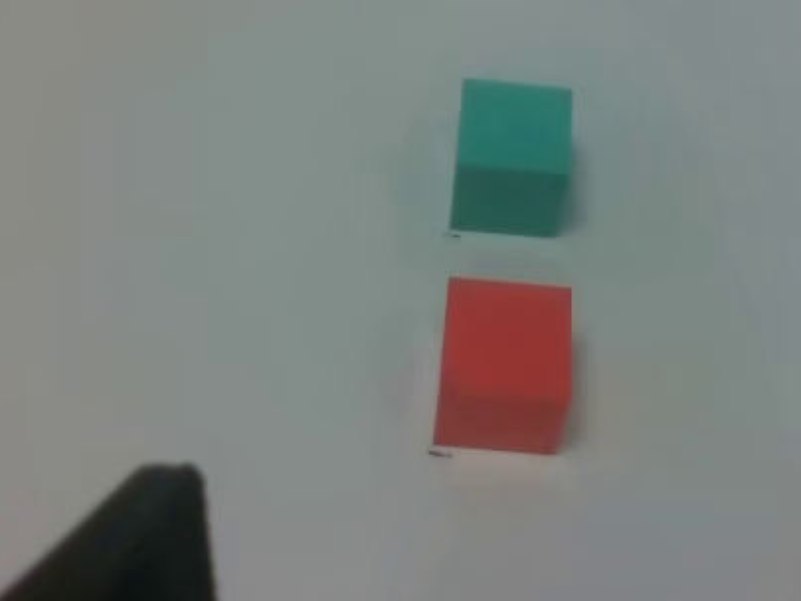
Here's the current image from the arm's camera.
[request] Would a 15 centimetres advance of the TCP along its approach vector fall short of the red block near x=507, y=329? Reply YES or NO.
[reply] YES
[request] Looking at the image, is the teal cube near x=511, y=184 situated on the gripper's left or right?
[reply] right
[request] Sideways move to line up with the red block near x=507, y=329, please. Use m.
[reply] right by 0.012
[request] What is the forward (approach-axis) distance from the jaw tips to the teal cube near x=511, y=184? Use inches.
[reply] 11.5
